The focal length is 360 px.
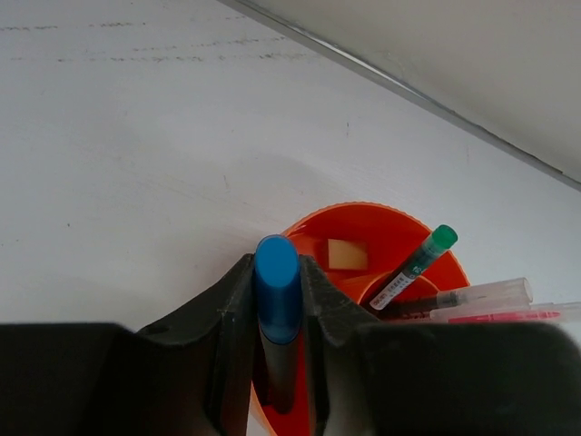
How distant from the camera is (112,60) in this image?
10.71 inches

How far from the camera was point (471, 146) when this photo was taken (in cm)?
39.0

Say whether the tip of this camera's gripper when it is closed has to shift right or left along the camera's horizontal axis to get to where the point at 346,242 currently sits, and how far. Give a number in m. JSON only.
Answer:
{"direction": "right", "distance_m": 0.044}

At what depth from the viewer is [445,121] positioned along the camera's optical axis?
386 millimetres

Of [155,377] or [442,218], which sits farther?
[442,218]

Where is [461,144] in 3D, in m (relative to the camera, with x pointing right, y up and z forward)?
(0.184, 0.085, 0.386)

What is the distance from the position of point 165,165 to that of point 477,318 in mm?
227

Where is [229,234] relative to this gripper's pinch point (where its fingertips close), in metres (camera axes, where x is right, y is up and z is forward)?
(-0.043, 0.007, 0.122)

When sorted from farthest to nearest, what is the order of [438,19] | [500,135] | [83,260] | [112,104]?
[500,135] > [438,19] > [112,104] > [83,260]

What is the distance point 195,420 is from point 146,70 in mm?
283

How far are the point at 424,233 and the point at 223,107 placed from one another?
19.0cm

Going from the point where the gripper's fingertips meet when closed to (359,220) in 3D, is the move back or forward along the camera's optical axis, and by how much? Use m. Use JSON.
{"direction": "forward", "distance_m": 0.076}

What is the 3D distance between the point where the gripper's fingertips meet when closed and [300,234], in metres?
0.103

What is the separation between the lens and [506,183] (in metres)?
0.397

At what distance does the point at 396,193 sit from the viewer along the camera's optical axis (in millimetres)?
338

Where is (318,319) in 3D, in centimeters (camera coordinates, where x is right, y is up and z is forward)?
(0.6, -2.2, 8.2)

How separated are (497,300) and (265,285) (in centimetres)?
10.6

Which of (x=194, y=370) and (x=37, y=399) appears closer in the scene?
(x=37, y=399)

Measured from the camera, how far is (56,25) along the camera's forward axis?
0.264 metres

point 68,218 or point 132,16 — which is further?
point 132,16

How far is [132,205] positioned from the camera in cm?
25.2

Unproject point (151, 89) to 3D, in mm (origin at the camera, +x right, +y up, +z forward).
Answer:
(-112, 105, 278)

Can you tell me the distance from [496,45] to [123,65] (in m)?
0.327

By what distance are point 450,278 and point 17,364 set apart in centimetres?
23.1

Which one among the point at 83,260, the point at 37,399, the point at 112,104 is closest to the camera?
the point at 37,399

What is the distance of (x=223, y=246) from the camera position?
26.8 centimetres

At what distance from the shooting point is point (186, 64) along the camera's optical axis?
0.293 meters
